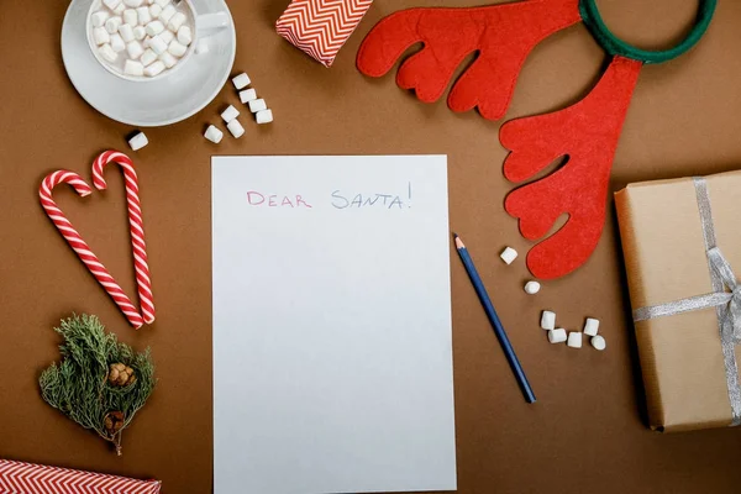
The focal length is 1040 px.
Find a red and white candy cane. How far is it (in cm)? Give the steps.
Position in the image: (132, 225)
Edge pixels: (113, 151), (153, 321)
Size in pixels = √((153 − 113)² + (321 − 151)²) = 175 px
Real size ≈ 15.1 cm
Depth = focal length × real size ÷ size in pixels = 1040 × 15.1 ÷ 175 = 89.7 cm
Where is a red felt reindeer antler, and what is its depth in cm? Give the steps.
Position in the image: (573, 178)
Edge pixels: (534, 272), (615, 57)
Size in pixels = √((615 − 534)² + (272 − 57)²) = 230 px
Real size ≈ 20.5 cm
Depth = focal length × real size ÷ size in pixels = 1040 × 20.5 ÷ 230 = 92.7 cm
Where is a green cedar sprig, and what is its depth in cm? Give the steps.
Position in the image: (92, 377)
Edge pixels: (63, 320), (120, 453)
Size in pixels = √((120 − 63)² + (453 − 320)²) = 145 px
Real size ≈ 12.4 cm
Depth = focal length × real size ÷ size in pixels = 1040 × 12.4 ÷ 145 = 88.9 cm
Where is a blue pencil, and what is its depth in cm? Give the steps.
Position in the image: (494, 321)
Edge pixels: (455, 234), (532, 401)
Size in pixels = √((532 − 455)² + (401 − 234)²) = 184 px
Real size ≈ 16.4 cm
Depth = focal length × real size ÷ size in pixels = 1040 × 16.4 ÷ 184 = 92.7 cm
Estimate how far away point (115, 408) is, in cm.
88.9
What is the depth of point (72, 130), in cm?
90.6
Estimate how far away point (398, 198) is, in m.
0.925
